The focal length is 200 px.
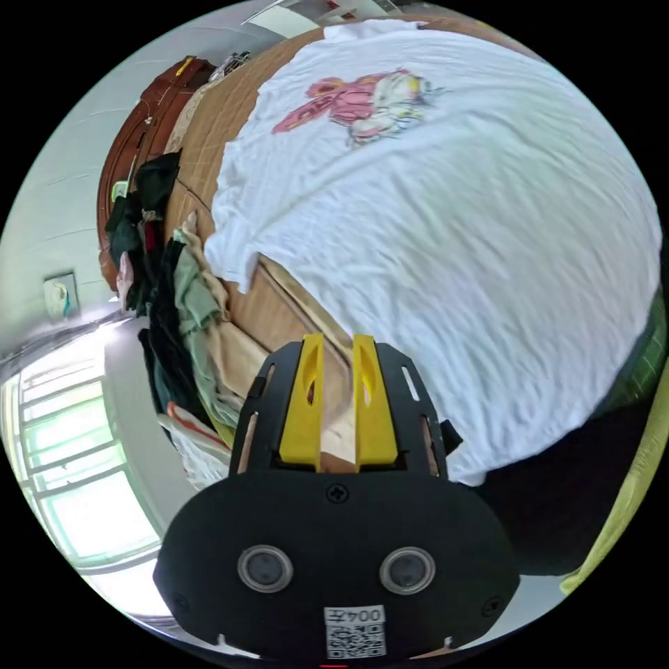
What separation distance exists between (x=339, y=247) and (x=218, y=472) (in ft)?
1.937

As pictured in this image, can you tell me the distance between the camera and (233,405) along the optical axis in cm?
42.4

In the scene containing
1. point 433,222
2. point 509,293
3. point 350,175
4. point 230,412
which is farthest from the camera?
point 230,412

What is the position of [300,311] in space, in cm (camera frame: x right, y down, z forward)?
(-5.7, -5.0, 31.1)

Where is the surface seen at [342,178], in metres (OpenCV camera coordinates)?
(0.010, -0.227, 0.218)

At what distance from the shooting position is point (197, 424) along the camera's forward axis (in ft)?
1.360

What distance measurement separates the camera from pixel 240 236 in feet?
1.141

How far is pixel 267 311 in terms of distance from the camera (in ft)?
1.192

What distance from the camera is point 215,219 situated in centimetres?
39.7

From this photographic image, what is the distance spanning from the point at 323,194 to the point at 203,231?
503 millimetres

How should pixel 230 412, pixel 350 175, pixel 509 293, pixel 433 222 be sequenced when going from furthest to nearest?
pixel 230 412 → pixel 350 175 → pixel 433 222 → pixel 509 293

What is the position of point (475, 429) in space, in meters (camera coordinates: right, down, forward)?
(0.145, 0.090, 0.163)

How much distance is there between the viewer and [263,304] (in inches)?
14.40

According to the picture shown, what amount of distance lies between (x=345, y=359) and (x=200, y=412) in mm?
431

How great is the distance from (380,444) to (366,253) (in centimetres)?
21.8

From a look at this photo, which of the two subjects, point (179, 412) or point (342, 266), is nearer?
point (342, 266)

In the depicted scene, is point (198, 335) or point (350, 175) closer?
point (350, 175)

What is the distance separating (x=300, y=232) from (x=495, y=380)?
317 millimetres

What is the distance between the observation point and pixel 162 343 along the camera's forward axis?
436 mm

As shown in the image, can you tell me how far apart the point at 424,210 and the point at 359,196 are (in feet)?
0.294

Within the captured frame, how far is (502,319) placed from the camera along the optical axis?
0.464ft

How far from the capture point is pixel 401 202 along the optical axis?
0.186 metres

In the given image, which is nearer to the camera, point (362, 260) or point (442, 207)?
point (442, 207)
